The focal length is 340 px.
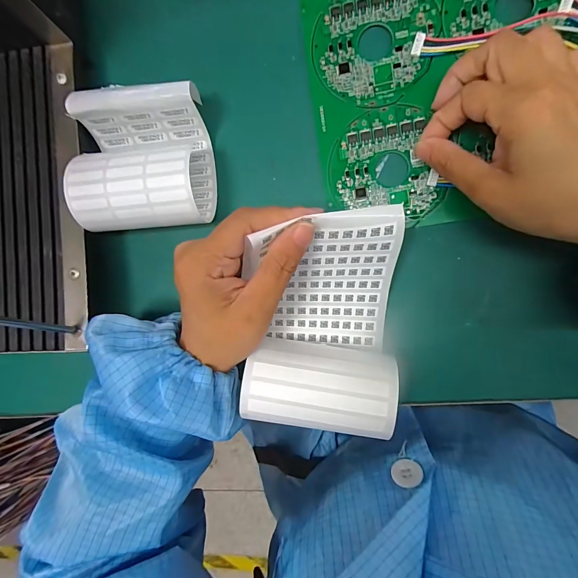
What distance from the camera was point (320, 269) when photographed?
21.3cm

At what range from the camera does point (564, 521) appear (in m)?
0.19

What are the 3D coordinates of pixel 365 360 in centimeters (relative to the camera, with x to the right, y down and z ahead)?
(4.8, 4.4, 21.3)

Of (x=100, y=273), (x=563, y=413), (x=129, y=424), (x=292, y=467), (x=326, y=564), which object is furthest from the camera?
(x=563, y=413)

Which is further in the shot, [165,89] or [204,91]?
[204,91]

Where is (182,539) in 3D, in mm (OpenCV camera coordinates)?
(-77, 182, 247)

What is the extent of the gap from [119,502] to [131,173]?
0.665 ft

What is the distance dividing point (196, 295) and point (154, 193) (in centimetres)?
8.0

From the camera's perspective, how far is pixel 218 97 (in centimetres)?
24.8

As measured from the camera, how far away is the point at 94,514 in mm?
206

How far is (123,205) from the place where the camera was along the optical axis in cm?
21.7

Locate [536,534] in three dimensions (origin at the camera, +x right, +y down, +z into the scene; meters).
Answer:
(0.131, 0.130, 0.180)

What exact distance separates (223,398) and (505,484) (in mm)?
181

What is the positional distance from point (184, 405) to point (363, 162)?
19.1 centimetres

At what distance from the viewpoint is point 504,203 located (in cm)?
18.4

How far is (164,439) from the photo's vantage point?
0.22 meters

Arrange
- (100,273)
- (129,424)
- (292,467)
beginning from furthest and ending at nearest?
(292,467), (100,273), (129,424)

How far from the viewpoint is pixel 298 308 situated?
235 millimetres

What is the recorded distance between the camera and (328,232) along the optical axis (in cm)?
18.8

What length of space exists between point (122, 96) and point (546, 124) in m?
0.24

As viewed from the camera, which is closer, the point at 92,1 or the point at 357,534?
the point at 357,534

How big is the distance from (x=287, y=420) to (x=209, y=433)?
4.6 centimetres

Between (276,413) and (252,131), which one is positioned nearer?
(276,413)
